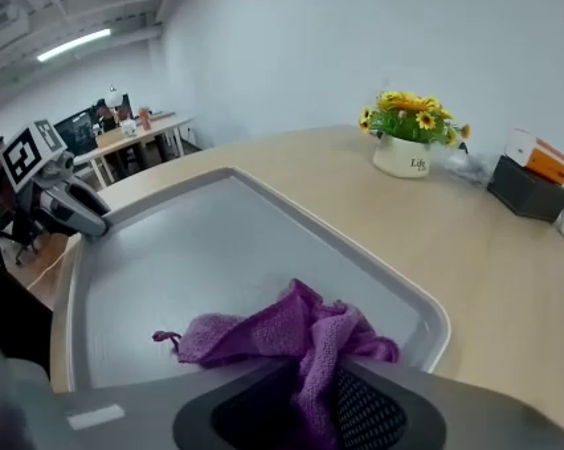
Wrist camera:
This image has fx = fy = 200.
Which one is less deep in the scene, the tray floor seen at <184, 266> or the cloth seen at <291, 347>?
Weighing the tray floor seen at <184, 266> against the cloth seen at <291, 347> for camera distance, the nearer is the cloth.
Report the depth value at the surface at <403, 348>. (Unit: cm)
The distance between the lens and the surface at <403, 348> is 10.8 centimeters.
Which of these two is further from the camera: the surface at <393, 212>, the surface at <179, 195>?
Between the surface at <393, 212> and the surface at <179, 195>, the greater distance from the camera belongs to the surface at <179, 195>.
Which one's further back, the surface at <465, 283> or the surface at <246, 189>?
Between the surface at <465, 283> and the surface at <246, 189>, the object deeper in the scene is the surface at <246, 189>.
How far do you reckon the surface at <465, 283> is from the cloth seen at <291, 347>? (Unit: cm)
The cloth seen at <291, 347> lies at a distance from the surface at <465, 283> of about 21.0 centimeters.
